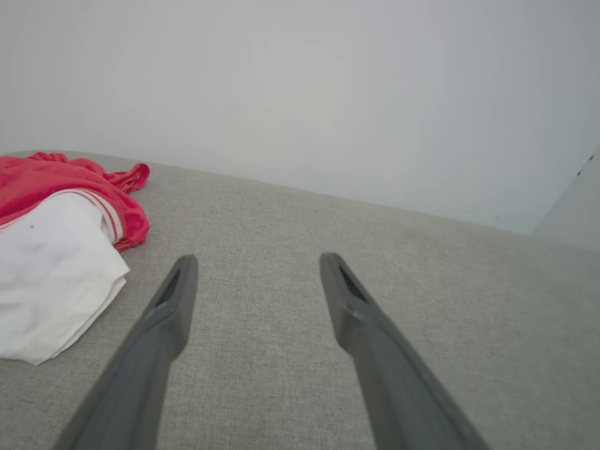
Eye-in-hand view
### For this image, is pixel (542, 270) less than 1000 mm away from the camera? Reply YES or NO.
YES.

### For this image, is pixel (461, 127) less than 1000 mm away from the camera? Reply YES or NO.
YES.

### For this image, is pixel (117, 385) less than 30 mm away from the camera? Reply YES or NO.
NO.

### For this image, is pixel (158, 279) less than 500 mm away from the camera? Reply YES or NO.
YES.

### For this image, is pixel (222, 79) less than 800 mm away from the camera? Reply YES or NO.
YES.

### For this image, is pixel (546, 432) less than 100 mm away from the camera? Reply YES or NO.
NO.

